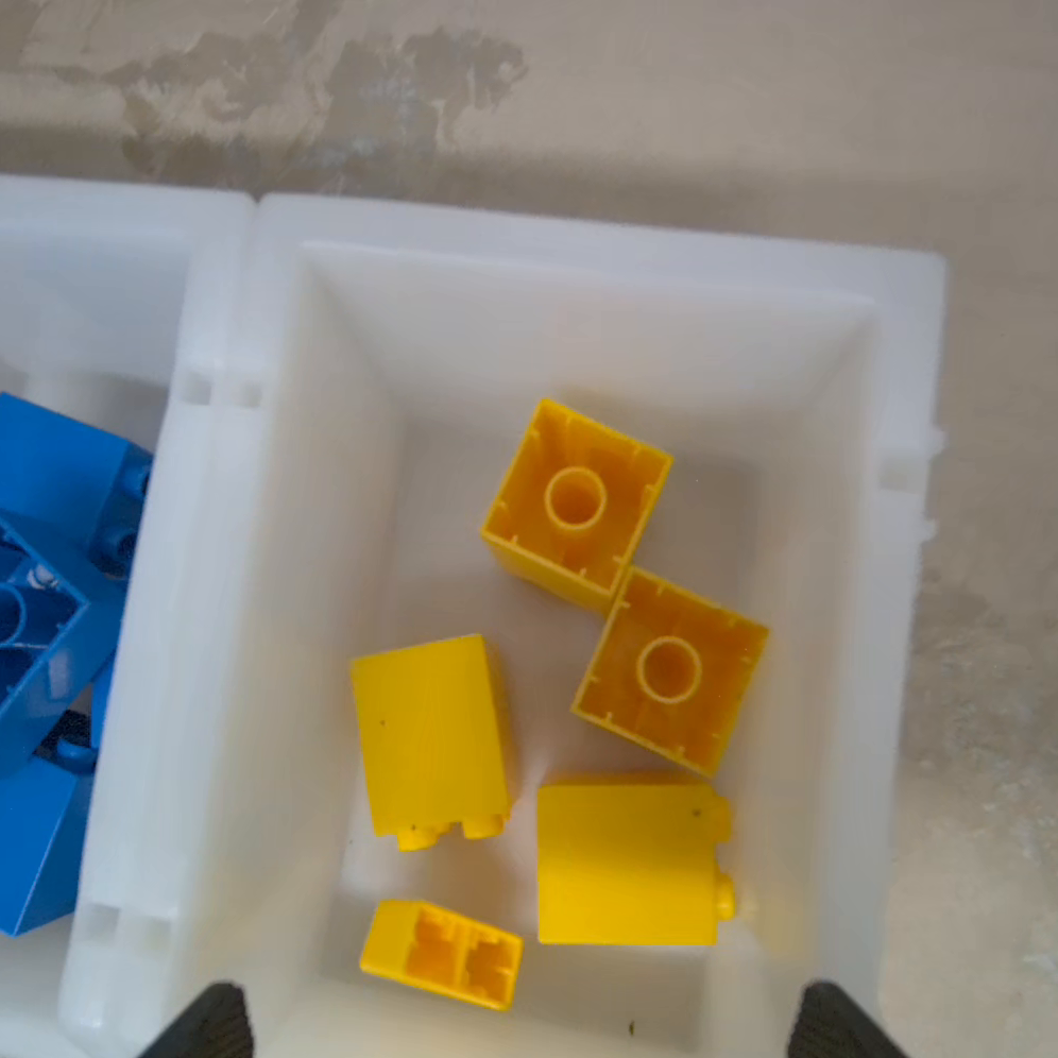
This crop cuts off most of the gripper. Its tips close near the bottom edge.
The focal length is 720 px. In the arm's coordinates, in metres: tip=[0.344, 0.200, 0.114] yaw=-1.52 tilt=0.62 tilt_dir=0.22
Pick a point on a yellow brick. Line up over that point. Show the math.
Yellow brick: at (438, 951)
Spot straight below the gripper: (550, 914)
Error right in the image ~ -0.029 m
Error up in the image ~ -0.013 m
Image right, in the arm's axes = (cos(yaw), sin(yaw)) = (cos(-1.52), sin(-1.52)) = (0.051, -0.999)
Image up, in the arm's axes = (-sin(yaw), cos(yaw)) = (0.999, 0.051)
Move = error right * image right + error up * image up = -0.029 * (0.051, -0.999) + (-0.013) * (0.999, 0.051) = (-0.014, 0.028) m
Target = tip + move = (0.344, 0.200) + (-0.014, 0.028) = (0.330, 0.228) m
Length of the move = sqrt((-0.014)**2 + 0.028**2) = 0.031 m
Lined up before moving (within 0.02 m)? 0.031 >= 0.02, so no
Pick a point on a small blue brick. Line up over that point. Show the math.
Small blue brick: at (62, 473)
Spot straight below the gripper: (550, 914)
Error right in the image ~ -0.121 m
Error up in the image ~ 0.097 m
Image right, in the arm's axes = (cos(yaw), sin(yaw)) = (cos(-1.52), sin(-1.52)) = (0.051, -0.999)
Image up, in the arm's axes = (-sin(yaw), cos(yaw)) = (0.999, 0.051)
Move = error right * image right + error up * image up = -0.121 * (0.051, -0.999) + 0.097 * (0.999, 0.051) = (0.091, 0.126) m
Target = tip + move = (0.344, 0.200) + (0.091, 0.126) = (0.435, 0.326) m
Length of the move = sqrt(0.091**2 + 0.126**2) = 0.155 m
Lined up before moving (within 0.02 m)? 0.155 >= 0.02, so no
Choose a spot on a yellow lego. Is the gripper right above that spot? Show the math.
Yellow lego: at (565, 522)
Spot straight below the gripper: (550, 914)
Error right in the image ~ 0.004 m
Error up in the image ~ 0.082 m
Image right, in the arm's axes = (cos(yaw), sin(yaw)) = (cos(-1.52), sin(-1.52)) = (0.051, -0.999)
Image up, in the arm's axes = (-sin(yaw), cos(yaw)) = (0.999, 0.051)
Move = error right * image right + error up * image up = 0.004 * (0.051, -0.999) + 0.082 * (0.999, 0.051) = (0.082, 0.000) m
Target = tip + move = (0.344, 0.200) + (0.082, 0.000) = (0.426, 0.200) m
Length of the move = sqrt(0.082**2 + 0.000**2) = 0.082 m
Lined up (within 0.02 m)? 0.082 >= 0.02, so no
